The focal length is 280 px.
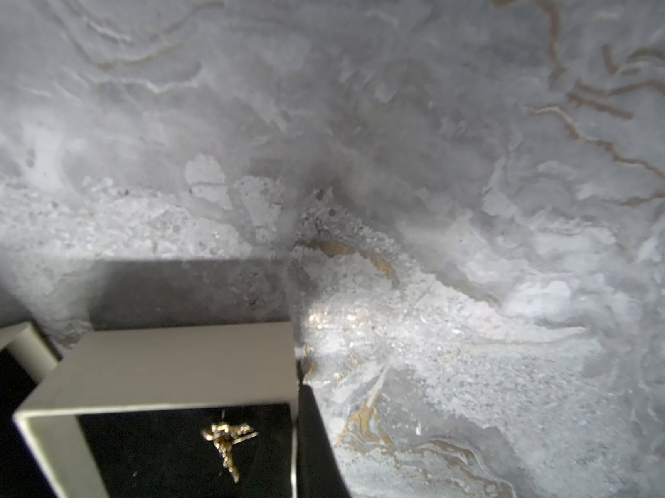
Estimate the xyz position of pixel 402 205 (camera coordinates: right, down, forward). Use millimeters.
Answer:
(22, -14, 95)

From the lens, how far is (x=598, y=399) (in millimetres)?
146

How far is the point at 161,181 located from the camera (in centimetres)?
7.8

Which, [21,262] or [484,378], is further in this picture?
[484,378]

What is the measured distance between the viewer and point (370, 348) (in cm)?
11.4

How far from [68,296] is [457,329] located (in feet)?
0.469

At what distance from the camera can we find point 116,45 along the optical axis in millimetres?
65

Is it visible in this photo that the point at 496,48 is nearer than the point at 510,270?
Yes

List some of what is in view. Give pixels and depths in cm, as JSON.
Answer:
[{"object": "gold earrings", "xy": [227, 440], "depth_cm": 10.1}]

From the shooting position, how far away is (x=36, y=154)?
2.69 inches

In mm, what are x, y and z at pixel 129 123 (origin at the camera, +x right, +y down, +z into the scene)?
(-57, -33, 71)

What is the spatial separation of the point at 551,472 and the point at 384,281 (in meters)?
0.149

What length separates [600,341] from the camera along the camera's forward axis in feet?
0.431

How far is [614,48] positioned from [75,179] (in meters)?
0.160

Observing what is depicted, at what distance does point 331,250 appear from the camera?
9.6cm

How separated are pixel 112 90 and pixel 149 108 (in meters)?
0.010

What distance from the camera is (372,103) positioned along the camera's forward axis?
83 mm

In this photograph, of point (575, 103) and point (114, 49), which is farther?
point (575, 103)
